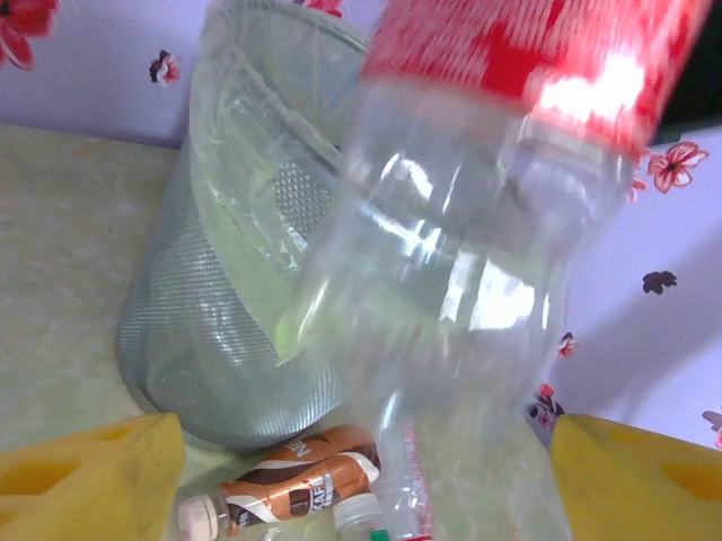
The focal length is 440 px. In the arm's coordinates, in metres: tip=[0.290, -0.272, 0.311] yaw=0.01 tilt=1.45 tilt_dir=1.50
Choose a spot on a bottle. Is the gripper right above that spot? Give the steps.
Bottle: pixel (301, 479)
Spot straight below the gripper: below the image
Error right in the image ≈ 0.106 m
Error up in the image ≈ 0.115 m
Image right, in the arm's axes = (cos(yaw), sin(yaw)) = (cos(0.01), sin(0.01)) = (1.000, 0.010)
Image up, in the arm's axes = (-sin(yaw), cos(yaw)) = (-0.010, 1.000)
Move = error right × image right + error up × image up = 0.106 × (1.000, 0.010) + 0.115 × (-0.010, 1.000) = (0.105, 0.116) m
Target = tip + move = (0.290, -0.272) + (0.105, 0.116) = (0.395, -0.156) m
Distance to move = √(0.105² + 0.116²) = 0.156 m
Lined up (within 0.02 m)? 0.156 ≥ 0.02, so no
